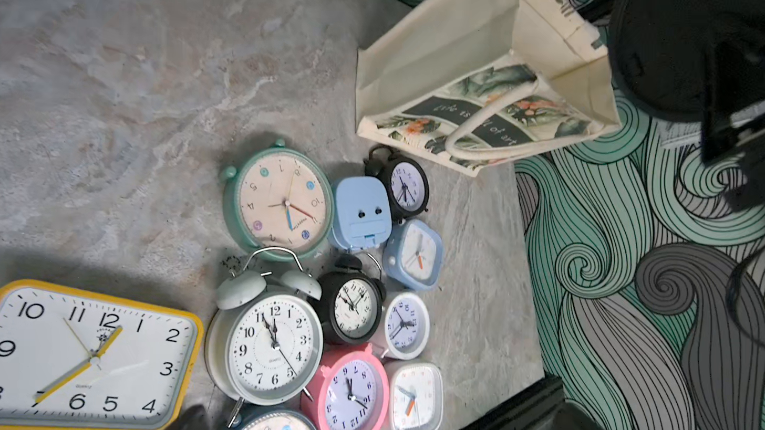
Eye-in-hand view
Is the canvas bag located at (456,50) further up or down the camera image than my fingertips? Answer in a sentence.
In the camera image, the canvas bag located at (456,50) appears further up.
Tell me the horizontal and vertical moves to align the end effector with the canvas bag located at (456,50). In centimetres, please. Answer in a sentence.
In its own frame, the gripper should go toward the canvas bag located at (456,50) by 8.7 centimeters to the right and 6.2 centimeters up.
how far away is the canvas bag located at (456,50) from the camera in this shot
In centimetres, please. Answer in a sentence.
Seen from the camera, the canvas bag located at (456,50) lies at a depth of 40.8 centimeters.
